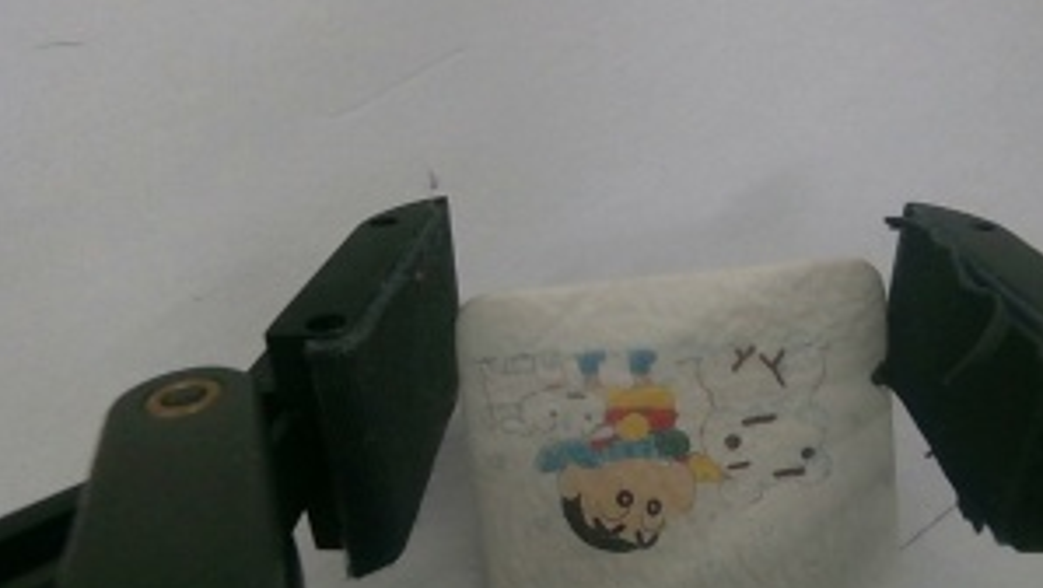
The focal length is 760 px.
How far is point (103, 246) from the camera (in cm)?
12.1
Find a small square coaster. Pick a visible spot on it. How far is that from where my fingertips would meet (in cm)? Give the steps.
Where the fingertips would meet: pixel (656, 296), depth ≈ 10.8 cm
Small square coaster: pixel (677, 411), depth ≈ 9.5 cm
Ahead = object depth − fingertip depth = 9.5 − 10.8 = -1.3 cm
Right of the fingertips ≈ 0.2 cm
Down from the fingertips ≈ 1.5 cm
Straight-line distance = √(ahead² + right² + down²) = √((-1.3)² + 0.2² + 1.5²) = 2.0 cm
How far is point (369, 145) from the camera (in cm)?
13.0
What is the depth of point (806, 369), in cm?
9.8
